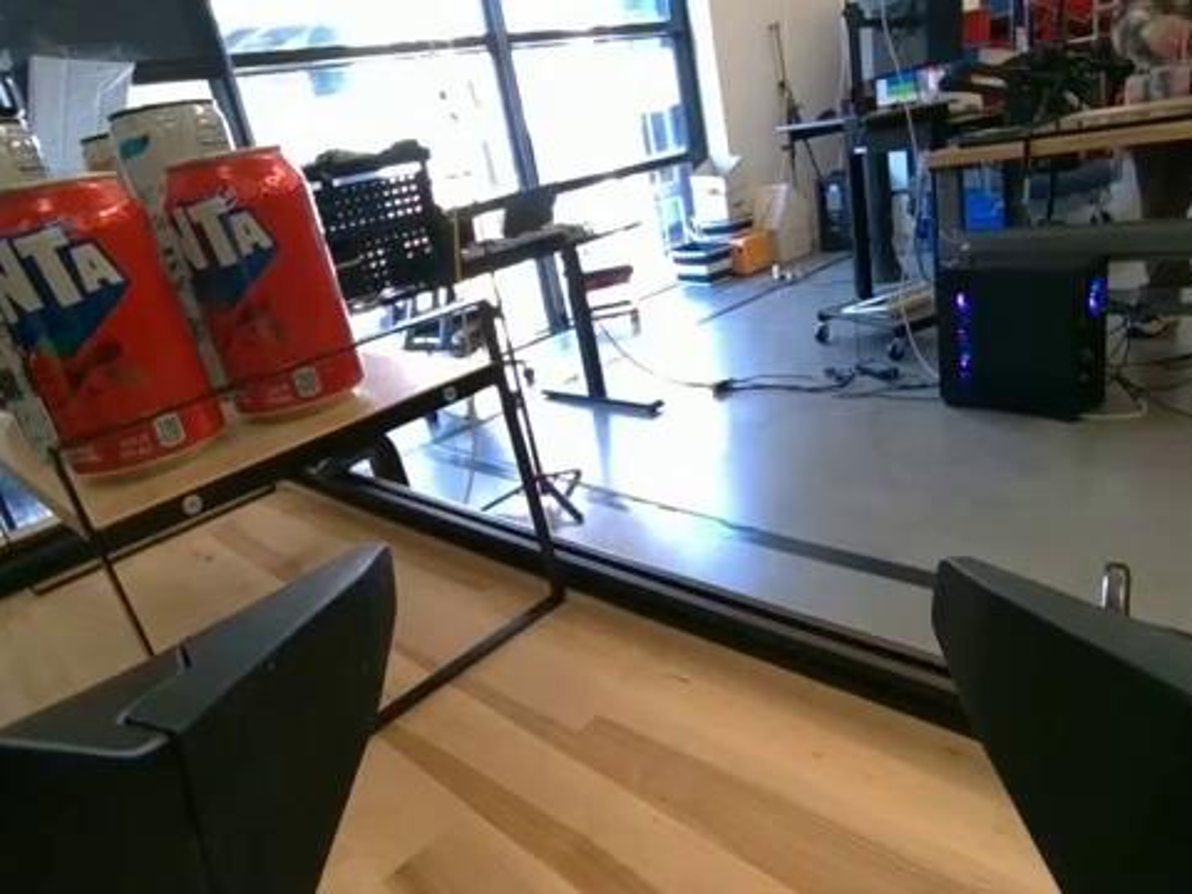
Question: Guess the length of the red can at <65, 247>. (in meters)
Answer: ~0.117 m

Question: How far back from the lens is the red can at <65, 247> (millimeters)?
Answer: ~311 mm

